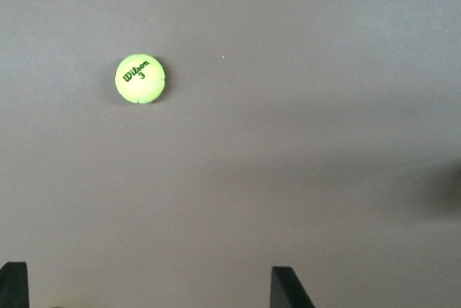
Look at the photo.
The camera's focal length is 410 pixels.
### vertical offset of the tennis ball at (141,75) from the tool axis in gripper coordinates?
up: 0.105 metres

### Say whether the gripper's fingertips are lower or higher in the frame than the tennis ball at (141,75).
lower

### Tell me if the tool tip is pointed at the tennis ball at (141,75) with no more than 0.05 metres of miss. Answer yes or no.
no

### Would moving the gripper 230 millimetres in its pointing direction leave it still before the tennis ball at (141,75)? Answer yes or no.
yes

